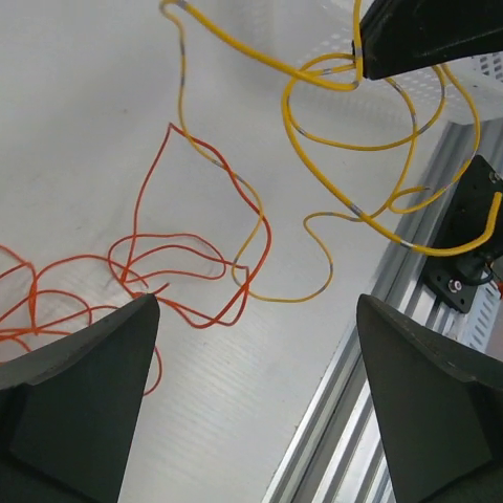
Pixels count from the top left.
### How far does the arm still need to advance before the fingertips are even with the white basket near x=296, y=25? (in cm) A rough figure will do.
31 cm

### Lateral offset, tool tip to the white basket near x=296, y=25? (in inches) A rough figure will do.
2 in right

